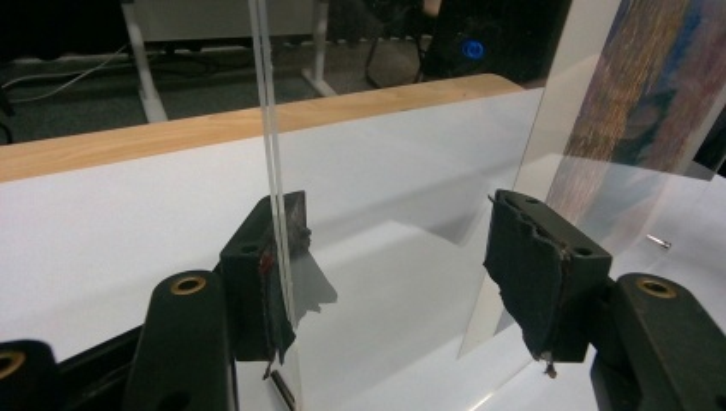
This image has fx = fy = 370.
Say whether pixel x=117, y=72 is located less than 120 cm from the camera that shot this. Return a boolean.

false

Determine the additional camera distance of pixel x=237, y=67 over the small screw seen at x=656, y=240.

~162.9 cm

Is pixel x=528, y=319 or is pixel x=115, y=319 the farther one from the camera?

pixel x=115, y=319

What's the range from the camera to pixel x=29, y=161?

~31.5 cm

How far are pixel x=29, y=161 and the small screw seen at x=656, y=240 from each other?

~54.9 cm

